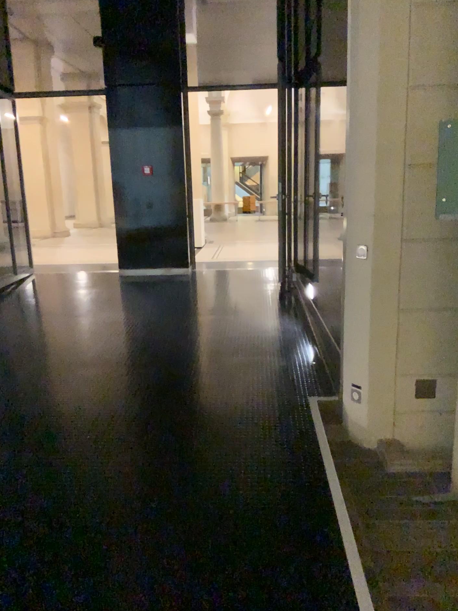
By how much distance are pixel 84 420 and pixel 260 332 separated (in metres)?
1.96

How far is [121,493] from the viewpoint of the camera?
2561mm

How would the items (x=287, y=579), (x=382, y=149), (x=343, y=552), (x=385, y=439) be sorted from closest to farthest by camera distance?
(x=287, y=579)
(x=343, y=552)
(x=382, y=149)
(x=385, y=439)

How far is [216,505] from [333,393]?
55.4 inches

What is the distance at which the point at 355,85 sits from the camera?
2.87 m

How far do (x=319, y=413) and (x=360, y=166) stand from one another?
1.54 meters

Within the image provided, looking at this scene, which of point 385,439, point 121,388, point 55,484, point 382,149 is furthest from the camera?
point 121,388

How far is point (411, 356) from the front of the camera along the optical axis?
3.08 metres

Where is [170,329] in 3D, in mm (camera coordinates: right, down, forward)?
(-555, 231, 4932)

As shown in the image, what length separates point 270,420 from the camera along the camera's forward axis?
10.6 ft

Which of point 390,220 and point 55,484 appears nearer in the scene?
point 55,484

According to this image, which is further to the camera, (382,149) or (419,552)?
(382,149)

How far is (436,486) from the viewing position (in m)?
2.72

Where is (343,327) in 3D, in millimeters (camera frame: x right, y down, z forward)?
(729, 140, 3321)

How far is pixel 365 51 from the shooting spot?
2801mm

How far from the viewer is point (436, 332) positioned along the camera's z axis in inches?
120

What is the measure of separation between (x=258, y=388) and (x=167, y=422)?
0.74 meters

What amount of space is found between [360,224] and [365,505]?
1526 mm

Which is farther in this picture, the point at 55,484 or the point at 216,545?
the point at 55,484

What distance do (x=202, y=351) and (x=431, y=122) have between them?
8.09ft

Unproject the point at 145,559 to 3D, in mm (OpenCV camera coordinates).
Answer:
(-338, 1032, 2127)

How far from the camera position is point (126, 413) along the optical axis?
11.1ft

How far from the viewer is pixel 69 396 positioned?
143 inches
